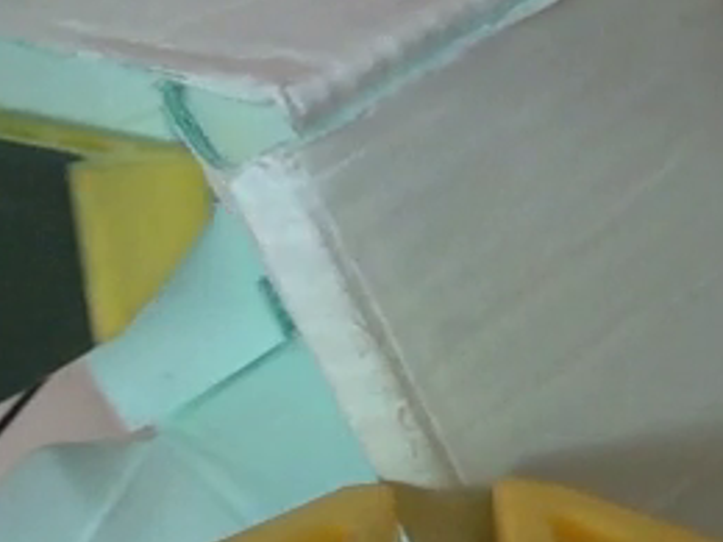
Prompt: how about point (396, 340), is it farther than 17 centimetres from the camera
Response: no

Prompt: Can you tell how far point (624, 396) is from the camera in centimetres? Number only.
Response: 10.3

Prompt: Of the two, point (265, 48) and point (84, 159), which one is farther back?
Response: point (84, 159)

Prompt: Any idea how far point (482, 4) is from point (234, 81) in centimetres? Number only.
Response: 2.0

Prompt: What's the as-the-crow-flies distance from point (265, 48) to point (84, 159) in centimetres? Number only.
Response: 10.8

Prompt: Point (396, 340) to point (624, 396), how far in centimetres? Number only.
Response: 2.7

Prompt: From this vantage point, how far off is point (234, 81) in centimetres? Number only.
Response: 8.5

